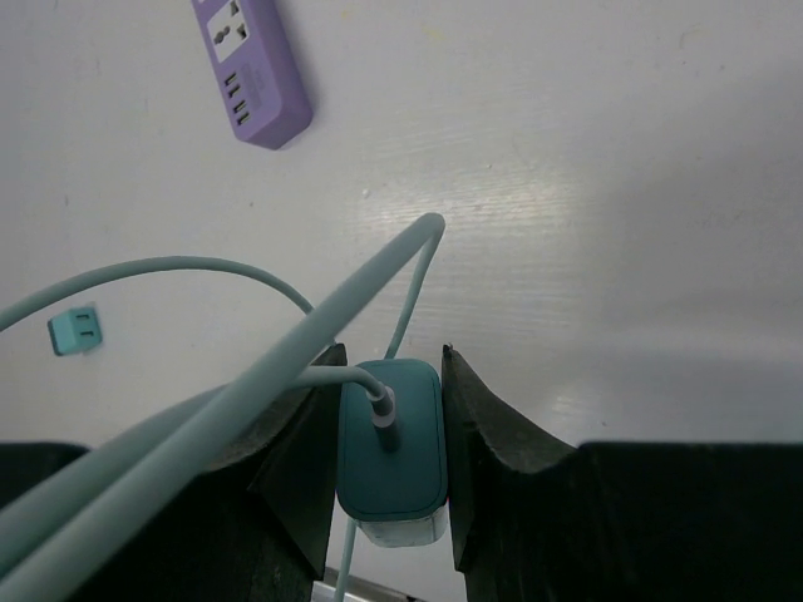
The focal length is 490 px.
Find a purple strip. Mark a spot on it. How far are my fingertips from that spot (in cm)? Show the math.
Where the fingertips would meet: pixel (393, 359), depth ≈ 14.9 cm
Purple strip: pixel (251, 69), depth ≈ 33.4 cm
Ahead = object depth - fingertip depth = 33.4 - 14.9 = 18.5 cm
Right of the fingertips ≈ -10.4 cm
Down from the fingertips ≈ -17.5 cm
Distance = √(ahead² + right² + down²) = √(18.5² + (-10.4)² + (-17.5)²) = 27.5 cm
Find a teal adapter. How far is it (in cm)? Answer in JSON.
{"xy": [389, 458], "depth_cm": 12.4}
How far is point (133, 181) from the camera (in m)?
0.459
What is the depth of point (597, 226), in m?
0.261
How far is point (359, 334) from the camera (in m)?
0.344
